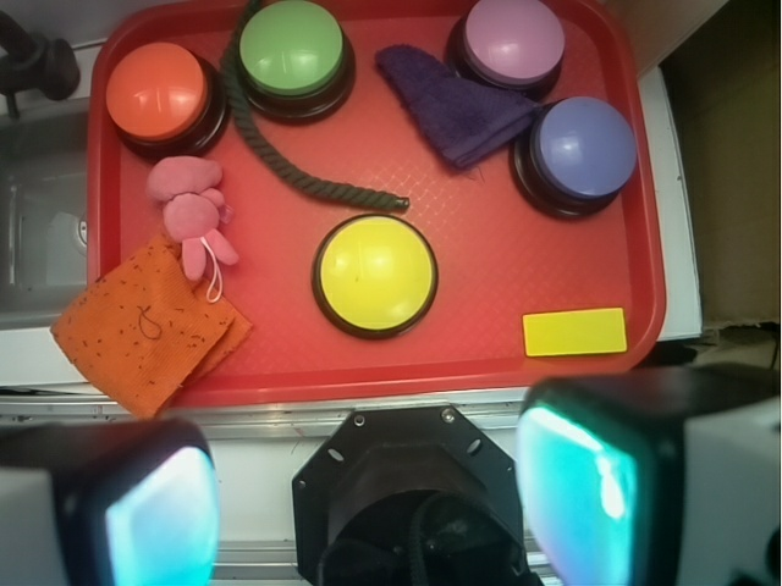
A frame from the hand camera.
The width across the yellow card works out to 1.2 inches.
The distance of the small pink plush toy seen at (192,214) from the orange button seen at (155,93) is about 3.5 inches.
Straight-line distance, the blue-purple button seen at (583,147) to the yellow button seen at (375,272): 6.5 inches.
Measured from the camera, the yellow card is 11.1 inches away.
